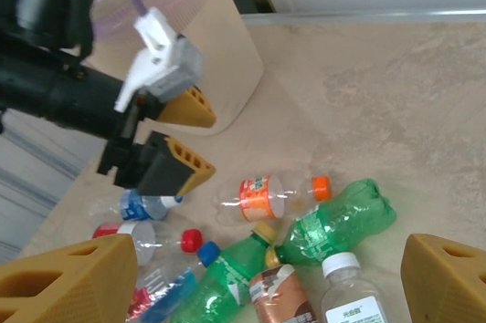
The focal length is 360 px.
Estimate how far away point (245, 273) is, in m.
0.414
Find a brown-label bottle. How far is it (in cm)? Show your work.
Location: (288, 318)
Opposite edges: (259, 318), (308, 301)
Size in the image = √((308 − 259)² + (318 − 301)²) = 52 px
Real size ≈ 5.4 cm
Depth = focal length × real size ÷ size in the image = 360 × 5.4 ÷ 52 = 37.4 cm
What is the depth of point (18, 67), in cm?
27.3
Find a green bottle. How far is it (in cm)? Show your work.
Location: (330, 230)
Opposite edges: (269, 267), (383, 197)
Size in the image = √((383 − 269)² + (267 − 197)²) = 134 px
Real size ≈ 15.7 cm
Depth = focal length × real size ÷ size in the image = 360 × 15.7 ÷ 134 = 42.2 cm
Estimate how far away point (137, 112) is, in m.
0.310
